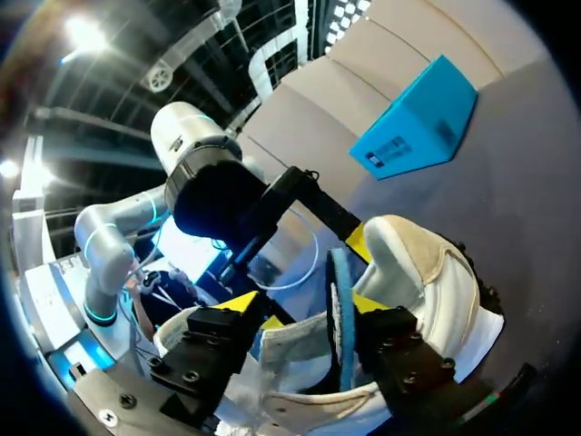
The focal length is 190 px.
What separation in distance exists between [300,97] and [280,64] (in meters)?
4.022

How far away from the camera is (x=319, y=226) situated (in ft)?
6.349

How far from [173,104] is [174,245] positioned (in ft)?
5.672

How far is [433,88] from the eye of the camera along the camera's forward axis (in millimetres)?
241

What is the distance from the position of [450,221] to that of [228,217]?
0.251 meters

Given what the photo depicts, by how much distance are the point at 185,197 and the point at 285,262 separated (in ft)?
6.852

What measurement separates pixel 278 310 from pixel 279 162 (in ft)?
5.934

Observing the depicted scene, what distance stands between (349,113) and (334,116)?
0.181 metres

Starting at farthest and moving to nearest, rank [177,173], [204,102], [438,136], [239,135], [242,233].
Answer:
[204,102] > [239,135] > [438,136] > [242,233] > [177,173]

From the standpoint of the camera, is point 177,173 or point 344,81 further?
point 344,81

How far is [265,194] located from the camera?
0.524 feet

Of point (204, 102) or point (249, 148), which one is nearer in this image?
point (249, 148)

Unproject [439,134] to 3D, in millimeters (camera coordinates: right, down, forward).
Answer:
(246, -160, 252)

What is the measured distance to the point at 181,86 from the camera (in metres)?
2.807

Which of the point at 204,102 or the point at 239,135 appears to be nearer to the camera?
the point at 239,135

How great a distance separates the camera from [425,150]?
0.984 ft

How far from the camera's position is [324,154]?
1.720 metres

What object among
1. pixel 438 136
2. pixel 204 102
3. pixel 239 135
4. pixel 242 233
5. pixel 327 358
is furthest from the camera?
pixel 204 102

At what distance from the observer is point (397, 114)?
0.920 feet

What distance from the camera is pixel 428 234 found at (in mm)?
80

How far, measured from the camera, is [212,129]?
0.187 m

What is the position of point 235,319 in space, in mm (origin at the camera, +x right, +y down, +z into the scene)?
(-32, 46, 79)

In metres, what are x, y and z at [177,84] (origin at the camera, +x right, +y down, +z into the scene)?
(-2.784, -3.069, 2.683)
